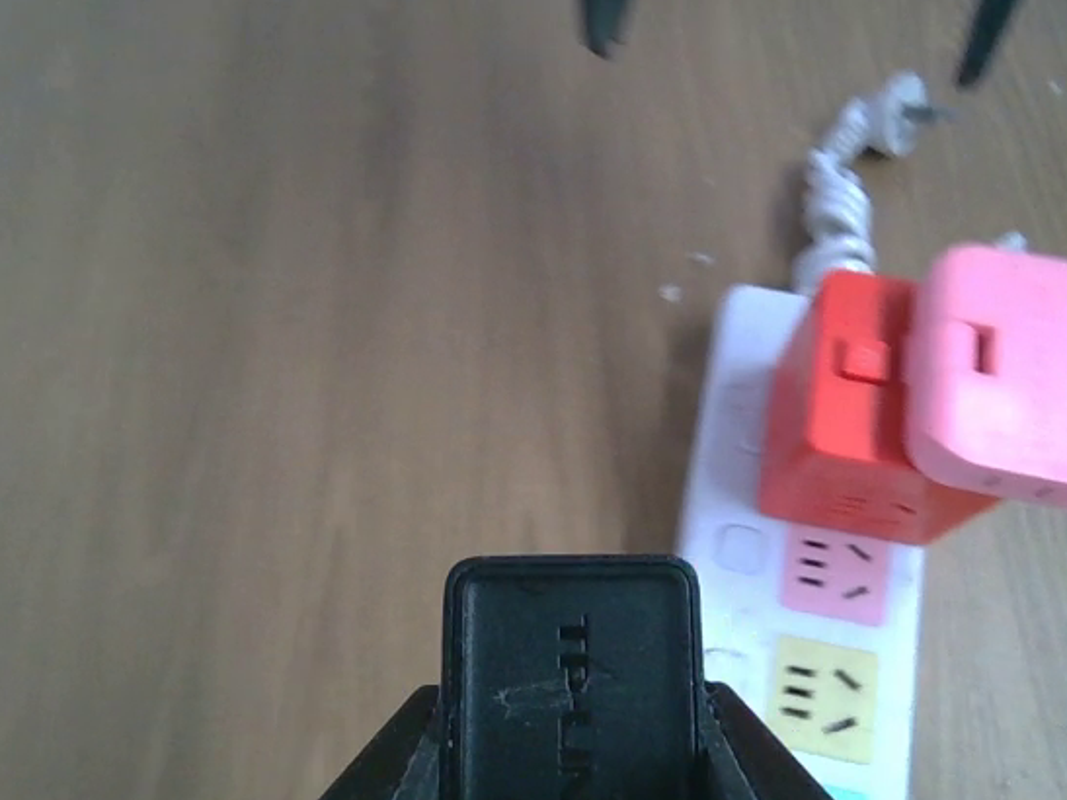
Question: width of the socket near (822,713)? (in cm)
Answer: 3.1

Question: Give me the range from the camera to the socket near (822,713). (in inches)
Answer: 9.2

